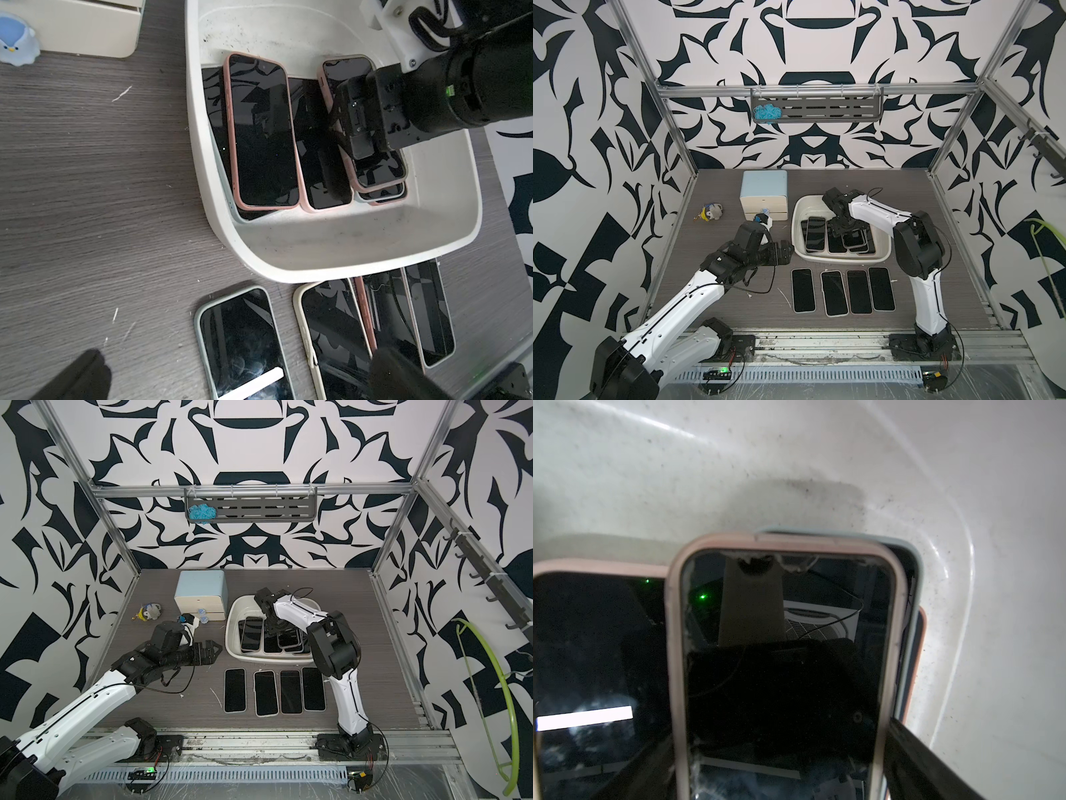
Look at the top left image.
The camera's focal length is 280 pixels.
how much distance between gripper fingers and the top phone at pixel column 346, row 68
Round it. Approximately 34cm
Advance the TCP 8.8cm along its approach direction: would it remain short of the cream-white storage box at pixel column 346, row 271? Yes
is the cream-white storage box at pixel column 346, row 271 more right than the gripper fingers Yes
